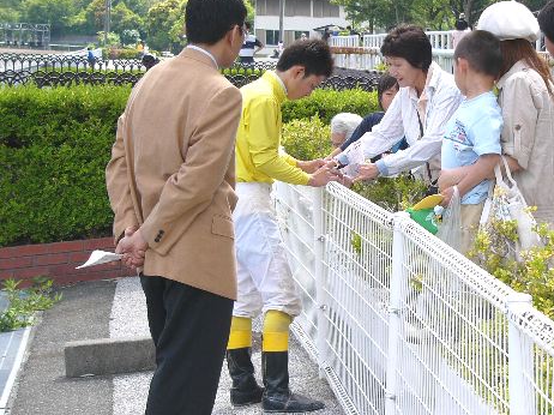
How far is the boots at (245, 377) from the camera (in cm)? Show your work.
Endpoints: (240, 348), (247, 405)
Actual size ≈ 25.3 cm
Size in pixels = √((247 − 240)² + (405 − 348)²) = 57 px
Focal length ≈ 1820 px
Depth = focal length × actual size / size in pixels = 1820 × 25.3 / 57 = 807.8 cm
